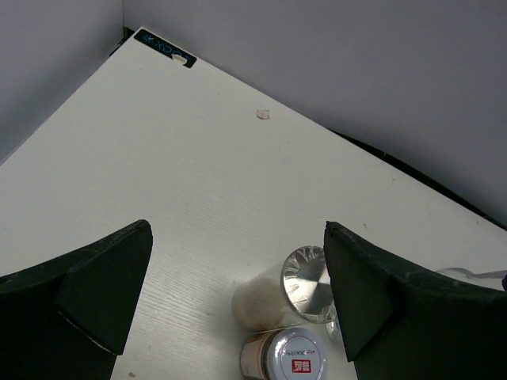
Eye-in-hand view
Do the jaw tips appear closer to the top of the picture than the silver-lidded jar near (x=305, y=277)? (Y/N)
Y
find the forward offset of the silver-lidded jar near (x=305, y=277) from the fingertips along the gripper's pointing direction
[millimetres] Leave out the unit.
35
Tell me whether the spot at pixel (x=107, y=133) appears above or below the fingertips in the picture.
above
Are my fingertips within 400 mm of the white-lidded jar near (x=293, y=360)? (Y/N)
Y
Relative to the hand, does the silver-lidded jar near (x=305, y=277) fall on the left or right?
right
